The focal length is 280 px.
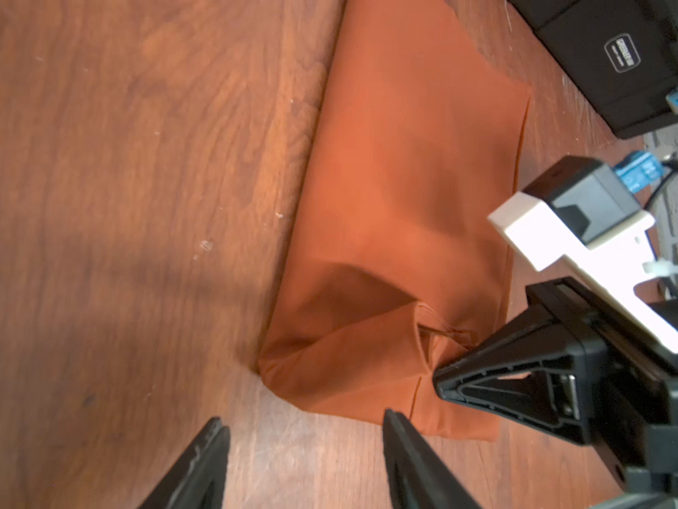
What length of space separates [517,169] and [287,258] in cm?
27.2

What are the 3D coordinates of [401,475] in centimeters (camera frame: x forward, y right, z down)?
(8.0, 1.7, 5.8)

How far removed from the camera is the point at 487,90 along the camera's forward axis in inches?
12.12

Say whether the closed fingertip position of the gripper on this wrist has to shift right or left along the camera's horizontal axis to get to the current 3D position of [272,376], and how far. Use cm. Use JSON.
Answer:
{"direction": "left", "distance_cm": 2.3}

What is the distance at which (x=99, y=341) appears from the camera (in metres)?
0.108

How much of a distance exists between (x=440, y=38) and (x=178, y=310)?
300 millimetres

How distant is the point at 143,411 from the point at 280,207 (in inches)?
4.43

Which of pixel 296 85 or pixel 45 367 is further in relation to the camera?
pixel 296 85

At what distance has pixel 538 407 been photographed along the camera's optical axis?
0.185 metres

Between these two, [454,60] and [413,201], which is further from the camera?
[454,60]

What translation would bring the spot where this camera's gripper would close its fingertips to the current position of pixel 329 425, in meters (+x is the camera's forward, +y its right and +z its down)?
(0.066, 0.004, 0.038)

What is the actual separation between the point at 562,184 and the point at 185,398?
210 mm

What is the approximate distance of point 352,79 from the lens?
20.3 centimetres

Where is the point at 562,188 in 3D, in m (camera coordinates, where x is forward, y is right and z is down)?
(0.159, 0.112, -0.031)

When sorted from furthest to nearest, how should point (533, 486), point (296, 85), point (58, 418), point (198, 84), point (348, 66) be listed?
point (533, 486) → point (348, 66) → point (296, 85) → point (198, 84) → point (58, 418)

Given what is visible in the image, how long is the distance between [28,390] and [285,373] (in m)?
0.100

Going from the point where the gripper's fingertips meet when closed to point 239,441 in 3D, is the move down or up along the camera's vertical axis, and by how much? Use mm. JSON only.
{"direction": "down", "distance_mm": 32}

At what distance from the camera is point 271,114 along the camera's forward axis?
168 mm

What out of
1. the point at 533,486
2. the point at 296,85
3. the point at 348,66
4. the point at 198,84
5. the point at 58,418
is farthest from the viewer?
the point at 533,486

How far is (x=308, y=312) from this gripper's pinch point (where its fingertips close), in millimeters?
70

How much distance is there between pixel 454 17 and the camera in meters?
0.290

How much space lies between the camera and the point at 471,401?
0.605ft

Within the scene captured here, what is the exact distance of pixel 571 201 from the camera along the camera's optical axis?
159 millimetres

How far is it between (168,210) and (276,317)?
73mm

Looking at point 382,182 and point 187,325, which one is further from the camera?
point 382,182

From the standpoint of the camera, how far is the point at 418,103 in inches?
9.40

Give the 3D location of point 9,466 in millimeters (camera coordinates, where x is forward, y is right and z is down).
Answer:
(88, -119, 71)
